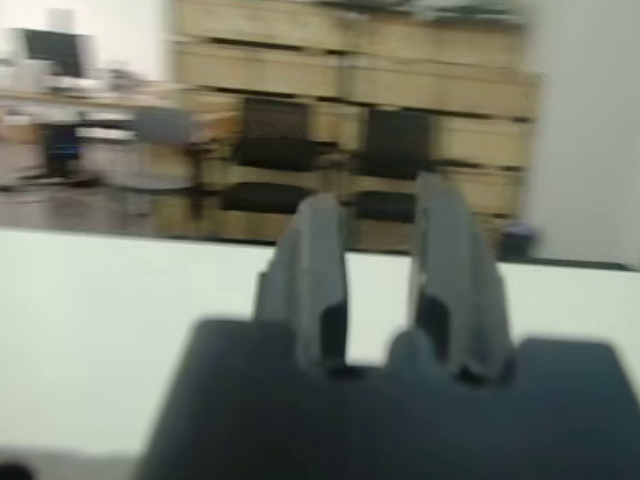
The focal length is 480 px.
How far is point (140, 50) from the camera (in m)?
3.66
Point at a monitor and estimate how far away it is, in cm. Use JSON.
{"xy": [63, 50], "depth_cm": 328.5}
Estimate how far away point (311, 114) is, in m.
2.53
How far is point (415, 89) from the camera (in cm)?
282.5
